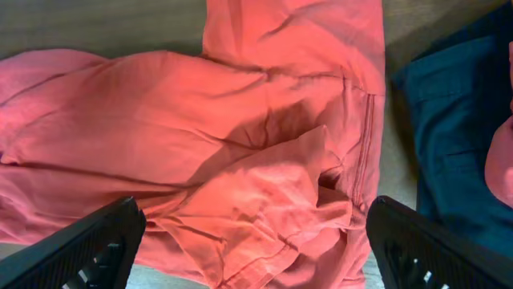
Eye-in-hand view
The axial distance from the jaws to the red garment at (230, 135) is 8.4 in.
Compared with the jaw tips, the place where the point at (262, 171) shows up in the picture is higher.
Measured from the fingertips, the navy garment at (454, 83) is 9.0 in away.
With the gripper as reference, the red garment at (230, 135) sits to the left.
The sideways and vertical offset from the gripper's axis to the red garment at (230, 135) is 1.2 in left and 1.9 in down.
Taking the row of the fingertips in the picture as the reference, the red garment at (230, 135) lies above it.
